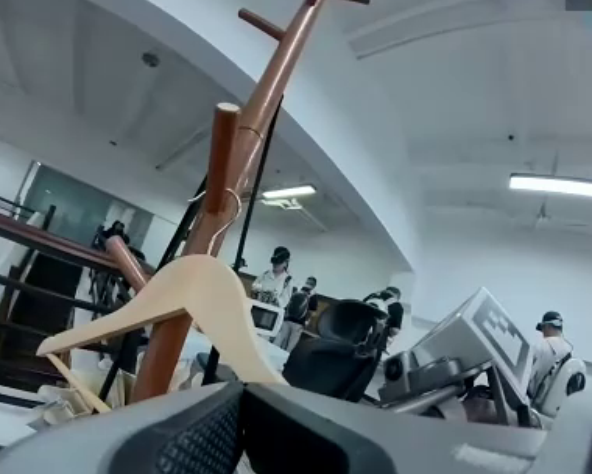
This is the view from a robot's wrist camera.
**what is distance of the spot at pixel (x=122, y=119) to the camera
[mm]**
Around 3343 millimetres.

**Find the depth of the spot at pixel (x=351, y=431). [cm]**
It's 6.1 centimetres away.

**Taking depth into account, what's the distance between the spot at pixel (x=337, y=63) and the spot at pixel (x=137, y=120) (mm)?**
Roughly 3487 millimetres.

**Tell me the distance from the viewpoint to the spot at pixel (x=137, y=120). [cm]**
Roughly 340.6 centimetres from the viewpoint.

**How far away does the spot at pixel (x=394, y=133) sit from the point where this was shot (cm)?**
272.4 centimetres from the camera.

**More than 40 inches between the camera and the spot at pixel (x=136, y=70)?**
yep

